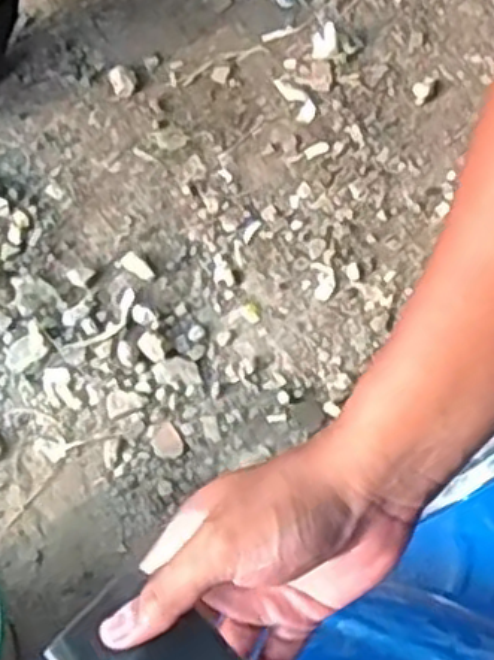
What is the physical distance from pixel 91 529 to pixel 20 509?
4.34 inches

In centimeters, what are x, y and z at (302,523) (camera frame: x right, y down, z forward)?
(2.6, 9.0, 43.3)

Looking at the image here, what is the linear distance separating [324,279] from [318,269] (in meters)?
0.021

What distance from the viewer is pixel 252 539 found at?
0.435 m

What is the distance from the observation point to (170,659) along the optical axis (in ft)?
1.529

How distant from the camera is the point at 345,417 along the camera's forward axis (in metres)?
0.454

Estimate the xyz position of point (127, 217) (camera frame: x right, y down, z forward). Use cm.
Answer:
(-19.5, -18.5, 157.8)

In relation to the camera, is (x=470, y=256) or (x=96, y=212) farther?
(x=96, y=212)

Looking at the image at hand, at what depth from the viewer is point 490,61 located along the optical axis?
163.7 cm

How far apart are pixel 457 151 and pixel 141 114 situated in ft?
1.803

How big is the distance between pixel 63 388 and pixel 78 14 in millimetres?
758

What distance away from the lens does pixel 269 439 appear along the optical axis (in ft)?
4.503

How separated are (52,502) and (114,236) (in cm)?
45.2

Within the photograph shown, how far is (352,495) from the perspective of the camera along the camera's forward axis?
1.445ft

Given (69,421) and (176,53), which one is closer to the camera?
(69,421)

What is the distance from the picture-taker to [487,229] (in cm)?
42.8

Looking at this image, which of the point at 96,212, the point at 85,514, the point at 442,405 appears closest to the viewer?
the point at 442,405

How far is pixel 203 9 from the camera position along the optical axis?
1753 mm

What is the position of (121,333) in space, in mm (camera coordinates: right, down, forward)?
(-193, 7, 1474)

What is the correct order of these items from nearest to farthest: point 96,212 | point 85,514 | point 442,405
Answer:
point 442,405, point 85,514, point 96,212

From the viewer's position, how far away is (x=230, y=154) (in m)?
1.617

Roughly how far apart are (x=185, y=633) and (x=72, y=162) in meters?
1.274

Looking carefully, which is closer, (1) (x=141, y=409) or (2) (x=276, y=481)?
(2) (x=276, y=481)
